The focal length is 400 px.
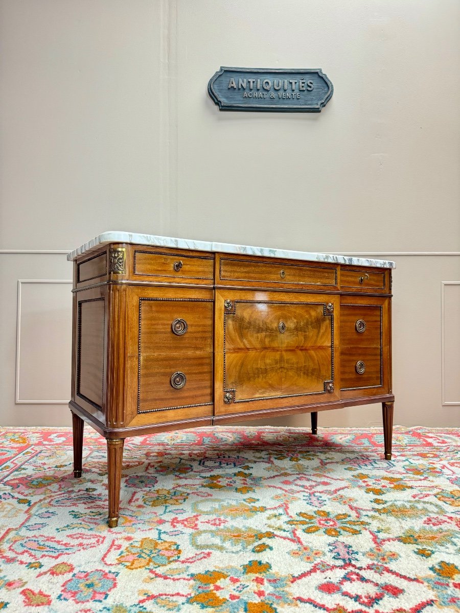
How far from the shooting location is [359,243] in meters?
2.98

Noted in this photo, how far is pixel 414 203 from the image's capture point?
298 centimetres

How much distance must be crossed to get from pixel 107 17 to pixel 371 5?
1922mm

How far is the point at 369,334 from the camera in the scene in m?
2.25

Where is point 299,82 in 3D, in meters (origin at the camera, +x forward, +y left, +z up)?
(2.90, -0.50, 1.61)

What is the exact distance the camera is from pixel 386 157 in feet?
9.79

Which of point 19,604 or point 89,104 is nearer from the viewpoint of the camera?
point 19,604

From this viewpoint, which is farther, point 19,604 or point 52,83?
point 52,83

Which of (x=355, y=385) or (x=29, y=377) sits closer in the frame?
(x=355, y=385)

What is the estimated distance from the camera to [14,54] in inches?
113

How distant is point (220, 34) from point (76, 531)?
315cm

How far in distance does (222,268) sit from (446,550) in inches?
50.4

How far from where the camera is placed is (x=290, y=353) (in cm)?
195

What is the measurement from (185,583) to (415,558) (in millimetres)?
714

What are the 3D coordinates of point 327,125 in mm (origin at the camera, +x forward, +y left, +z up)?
(2955, -712, 1325)

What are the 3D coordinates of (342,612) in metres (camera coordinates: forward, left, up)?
(1.02, -0.28, -0.77)

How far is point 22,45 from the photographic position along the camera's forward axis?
2.88 meters

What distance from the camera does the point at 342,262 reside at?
6.92 feet

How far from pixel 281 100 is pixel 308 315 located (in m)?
1.78

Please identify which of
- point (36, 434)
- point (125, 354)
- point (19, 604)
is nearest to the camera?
point (19, 604)

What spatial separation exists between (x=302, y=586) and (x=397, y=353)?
7.02ft

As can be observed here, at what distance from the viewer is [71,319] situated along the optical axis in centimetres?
289

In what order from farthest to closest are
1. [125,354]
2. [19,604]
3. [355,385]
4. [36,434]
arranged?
[36,434], [355,385], [125,354], [19,604]
